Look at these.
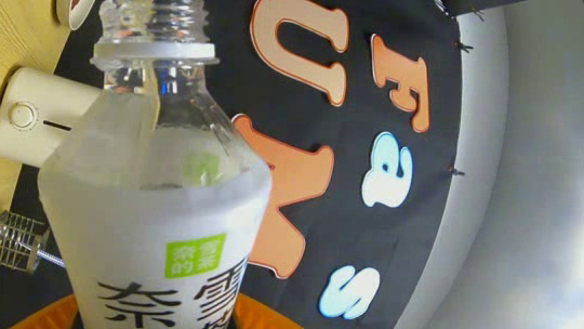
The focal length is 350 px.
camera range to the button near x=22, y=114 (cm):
30
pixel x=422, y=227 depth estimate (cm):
123
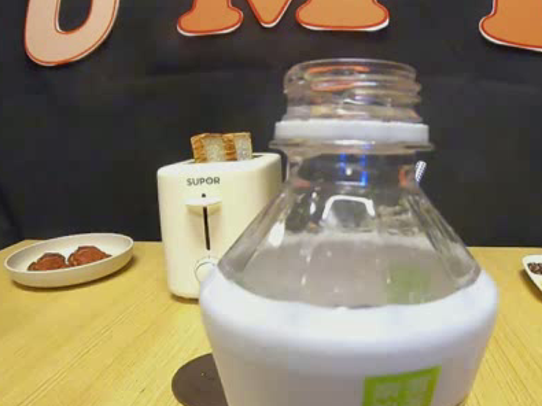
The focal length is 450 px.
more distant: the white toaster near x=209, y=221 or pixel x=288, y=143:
white toaster near x=209, y=221
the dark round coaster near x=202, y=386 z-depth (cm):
30
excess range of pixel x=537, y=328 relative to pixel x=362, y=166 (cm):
25
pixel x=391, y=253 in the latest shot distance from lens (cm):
8
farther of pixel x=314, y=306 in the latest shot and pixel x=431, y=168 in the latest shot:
pixel x=431, y=168 in the latest shot
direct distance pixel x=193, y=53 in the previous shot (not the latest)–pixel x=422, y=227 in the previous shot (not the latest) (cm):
130
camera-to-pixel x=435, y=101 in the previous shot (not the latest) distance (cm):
125
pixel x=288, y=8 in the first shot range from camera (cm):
83
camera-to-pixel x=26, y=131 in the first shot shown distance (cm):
31
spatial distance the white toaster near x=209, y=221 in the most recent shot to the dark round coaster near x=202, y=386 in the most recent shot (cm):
20
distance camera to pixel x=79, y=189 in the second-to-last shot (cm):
6
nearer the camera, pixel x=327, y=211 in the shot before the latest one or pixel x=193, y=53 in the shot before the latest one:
pixel x=193, y=53 in the shot before the latest one
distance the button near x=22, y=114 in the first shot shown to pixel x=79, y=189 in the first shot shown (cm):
34
